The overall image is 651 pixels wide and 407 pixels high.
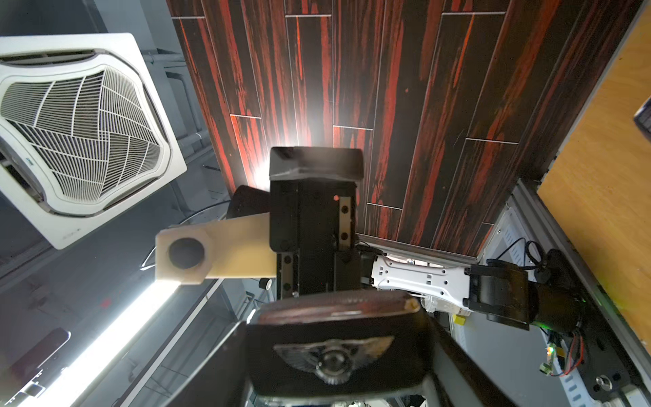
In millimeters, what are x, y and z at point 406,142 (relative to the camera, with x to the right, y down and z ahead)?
(200, -143, 591)

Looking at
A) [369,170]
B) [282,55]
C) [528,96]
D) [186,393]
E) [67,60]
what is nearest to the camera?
[186,393]

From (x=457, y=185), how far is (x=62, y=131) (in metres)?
2.063

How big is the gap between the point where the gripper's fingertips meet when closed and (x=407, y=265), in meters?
0.368

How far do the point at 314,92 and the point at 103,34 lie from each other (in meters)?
1.725

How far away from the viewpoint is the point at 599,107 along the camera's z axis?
36.4cm

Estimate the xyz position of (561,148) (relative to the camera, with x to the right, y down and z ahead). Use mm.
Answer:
(498, -107, 488)

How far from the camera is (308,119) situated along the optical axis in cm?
64.6

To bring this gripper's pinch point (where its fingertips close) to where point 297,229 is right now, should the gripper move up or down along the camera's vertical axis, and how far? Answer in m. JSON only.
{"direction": "up", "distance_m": 0.032}

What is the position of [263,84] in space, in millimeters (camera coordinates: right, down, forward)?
(-184, -304, 635)

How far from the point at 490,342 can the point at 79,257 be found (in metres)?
2.778

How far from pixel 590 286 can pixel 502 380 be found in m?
0.306

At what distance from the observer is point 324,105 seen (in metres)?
0.610

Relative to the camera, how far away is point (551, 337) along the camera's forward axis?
366mm

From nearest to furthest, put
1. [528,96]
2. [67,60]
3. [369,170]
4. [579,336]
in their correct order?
[579,336] < [528,96] < [369,170] < [67,60]

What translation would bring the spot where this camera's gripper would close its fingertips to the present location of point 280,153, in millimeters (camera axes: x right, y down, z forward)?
(-34, -81, 58)

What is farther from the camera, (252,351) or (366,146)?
(366,146)

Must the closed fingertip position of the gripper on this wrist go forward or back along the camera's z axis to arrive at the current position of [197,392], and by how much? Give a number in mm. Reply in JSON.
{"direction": "back", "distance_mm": 31}

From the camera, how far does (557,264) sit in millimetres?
382

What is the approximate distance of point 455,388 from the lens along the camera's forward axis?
68 mm

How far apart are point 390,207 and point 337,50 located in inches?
16.86

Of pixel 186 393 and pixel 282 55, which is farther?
pixel 282 55

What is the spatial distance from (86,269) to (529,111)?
2.944m

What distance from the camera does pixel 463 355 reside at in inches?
2.84

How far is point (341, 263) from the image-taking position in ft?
0.502

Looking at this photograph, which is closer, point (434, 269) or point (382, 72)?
point (434, 269)

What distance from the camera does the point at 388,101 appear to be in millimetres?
553
